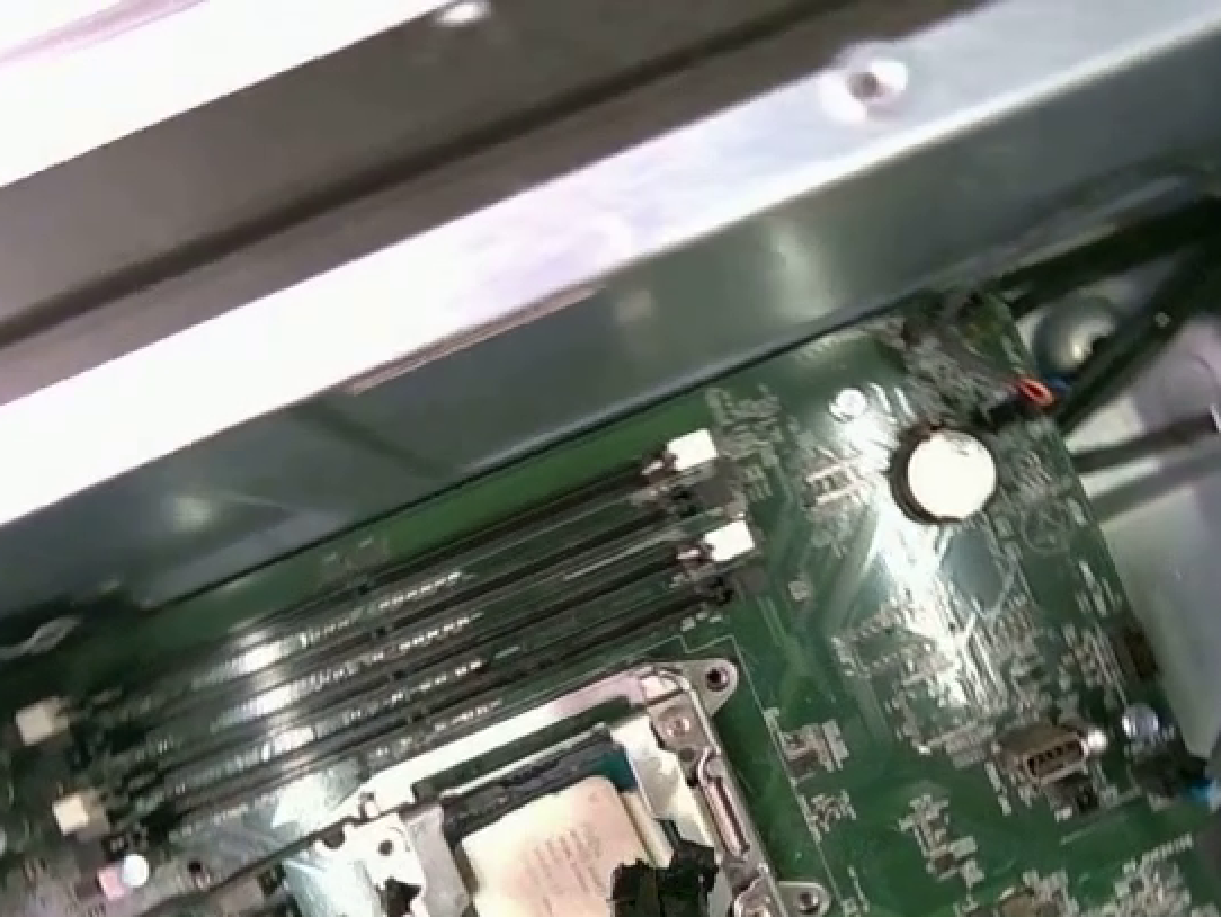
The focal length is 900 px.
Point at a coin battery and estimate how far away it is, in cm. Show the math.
Position in the image: (945, 474)
Opposite edges: (886, 474), (999, 474)
Span in pixels = 999 - 886 = 113 px
Actual span ≈ 2.5 cm
Depth = focal length * actual span / span in pixels = 900 * 2.5 / 113 = 19.9 cm
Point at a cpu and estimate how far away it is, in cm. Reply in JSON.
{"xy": [544, 866], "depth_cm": 19.8}
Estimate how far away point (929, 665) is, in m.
0.209
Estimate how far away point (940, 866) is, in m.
0.208
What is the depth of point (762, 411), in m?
0.207
